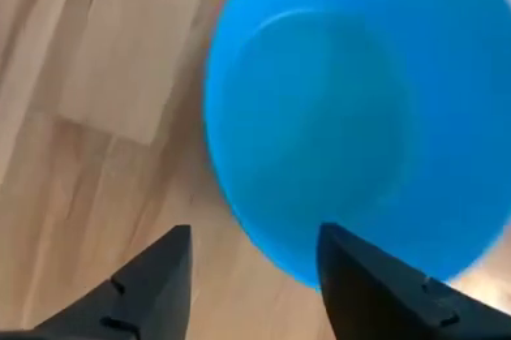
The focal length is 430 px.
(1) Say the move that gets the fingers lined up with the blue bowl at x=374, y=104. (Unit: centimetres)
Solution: 5.3 cm right, then 2.0 cm up
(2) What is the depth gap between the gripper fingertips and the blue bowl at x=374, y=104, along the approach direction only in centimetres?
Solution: 7.6 cm
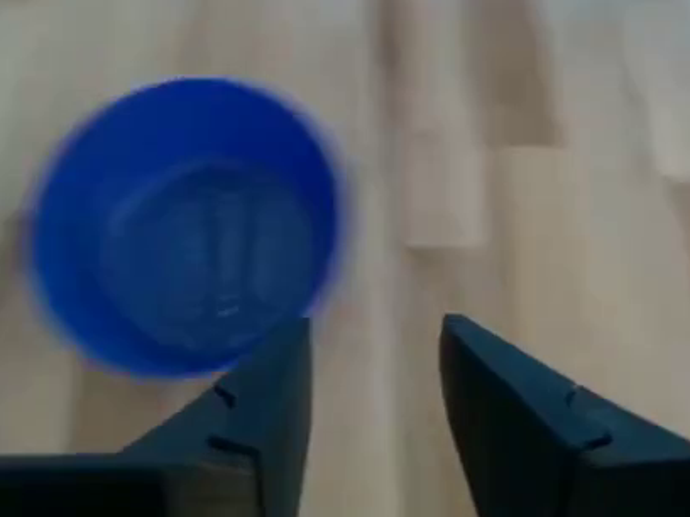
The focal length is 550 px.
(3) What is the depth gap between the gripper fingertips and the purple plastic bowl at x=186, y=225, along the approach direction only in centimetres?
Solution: 13.4 cm
